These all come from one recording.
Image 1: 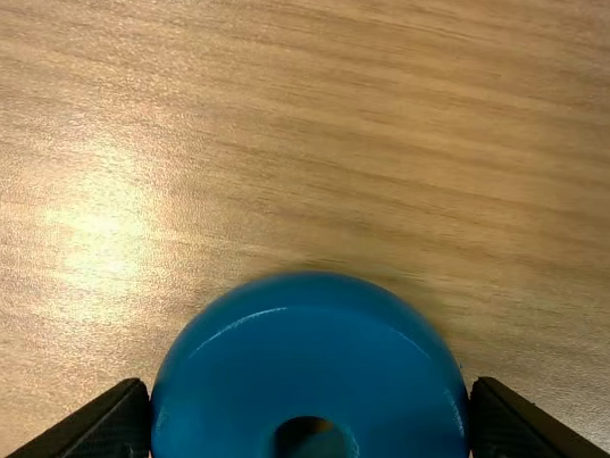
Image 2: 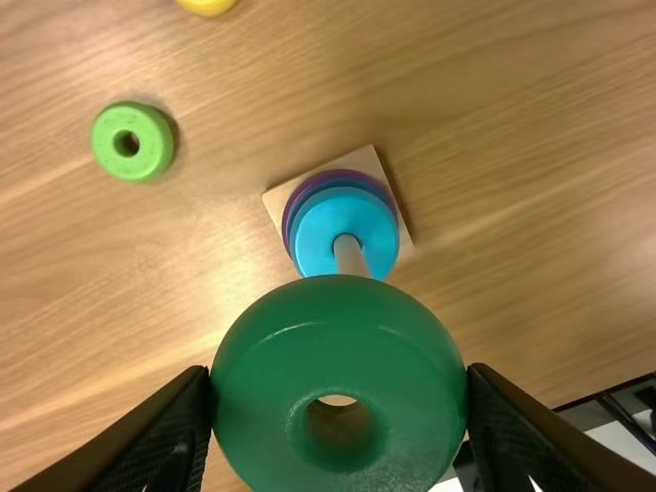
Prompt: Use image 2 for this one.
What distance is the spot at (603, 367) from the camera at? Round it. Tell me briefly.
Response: Looks like 0.34 m.

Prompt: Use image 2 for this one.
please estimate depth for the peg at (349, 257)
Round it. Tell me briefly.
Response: Maybe 0.19 m.

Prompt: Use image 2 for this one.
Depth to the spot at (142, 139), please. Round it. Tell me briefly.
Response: About 0.26 m from the camera.

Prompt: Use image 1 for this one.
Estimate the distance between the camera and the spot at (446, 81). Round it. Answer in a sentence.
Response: It's 0.09 m away.

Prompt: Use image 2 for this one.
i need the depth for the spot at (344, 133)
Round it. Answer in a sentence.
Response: That's 0.28 m.

